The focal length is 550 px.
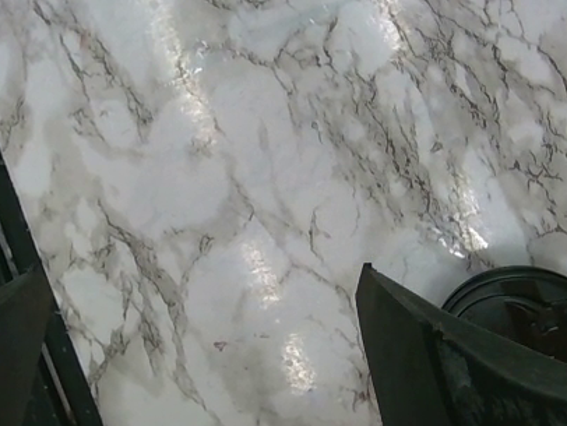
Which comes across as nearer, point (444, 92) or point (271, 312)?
point (444, 92)

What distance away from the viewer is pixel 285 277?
0.348m

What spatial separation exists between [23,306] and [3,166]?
0.963 ft

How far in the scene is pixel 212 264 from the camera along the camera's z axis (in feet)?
1.167

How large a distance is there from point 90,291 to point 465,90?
0.896ft

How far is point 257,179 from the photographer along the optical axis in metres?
0.342

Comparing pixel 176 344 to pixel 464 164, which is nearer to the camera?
pixel 464 164

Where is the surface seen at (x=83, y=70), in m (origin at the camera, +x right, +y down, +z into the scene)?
(-0.133, -0.095, 0.352)

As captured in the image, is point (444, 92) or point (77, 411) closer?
point (444, 92)

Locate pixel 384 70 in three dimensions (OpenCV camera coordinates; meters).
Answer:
(0.057, -0.081, 0.320)

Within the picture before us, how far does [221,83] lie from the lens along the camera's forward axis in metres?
0.337

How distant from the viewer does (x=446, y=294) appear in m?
0.333

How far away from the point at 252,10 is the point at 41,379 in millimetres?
302

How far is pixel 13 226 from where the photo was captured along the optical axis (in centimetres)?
38.1

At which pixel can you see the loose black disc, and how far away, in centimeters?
[534,314], 31.0 centimeters

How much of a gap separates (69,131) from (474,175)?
0.844 ft

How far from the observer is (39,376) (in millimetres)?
392

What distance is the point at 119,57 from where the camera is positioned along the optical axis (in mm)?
346
